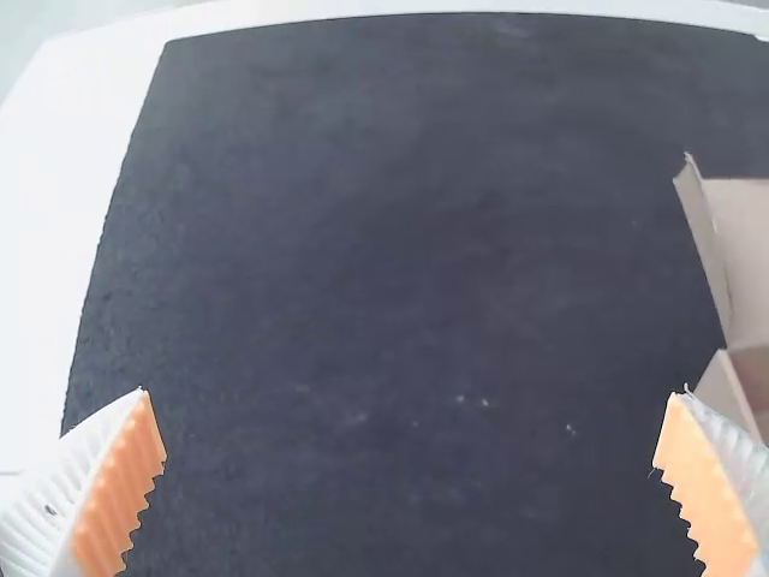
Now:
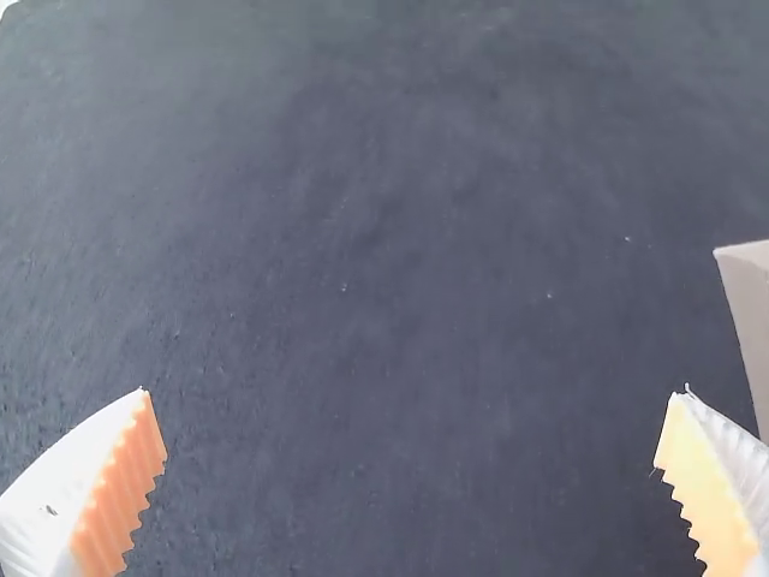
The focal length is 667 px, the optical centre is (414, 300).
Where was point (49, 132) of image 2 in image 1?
[238, 131]
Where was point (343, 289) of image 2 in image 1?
[463, 232]
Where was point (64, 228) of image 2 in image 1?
[262, 187]
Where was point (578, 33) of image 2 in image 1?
[607, 107]
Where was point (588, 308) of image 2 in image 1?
[609, 253]
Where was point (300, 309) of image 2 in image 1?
[437, 240]
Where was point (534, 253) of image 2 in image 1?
[577, 223]
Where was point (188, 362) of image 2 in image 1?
[364, 262]
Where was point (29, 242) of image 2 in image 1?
[232, 193]
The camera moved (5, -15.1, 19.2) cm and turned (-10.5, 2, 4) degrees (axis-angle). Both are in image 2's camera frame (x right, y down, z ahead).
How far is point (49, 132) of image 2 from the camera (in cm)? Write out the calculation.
In image 1: (238, 131)
Lens distortion: too large to triangulate
Depth ≈ 40.3 cm
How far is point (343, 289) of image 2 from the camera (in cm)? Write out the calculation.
In image 1: (463, 232)
Lens distortion: small
Without the rotation = (463, 232) rotated by (10.5, -2, -4) degrees = (432, 102)
Shift in y = 102 − 289 = -187 px
Pixels from centre = 102 − 300 = -198 px
Depth = (focal length × move down − pixels from centre × move ahead) / shift = (667 × (-15.1) − (-198) × 19.2) / (-187) = (-10071.7 − (-3801.6)) / (-187) = -6270.1 / (-187) = 33.5 cm
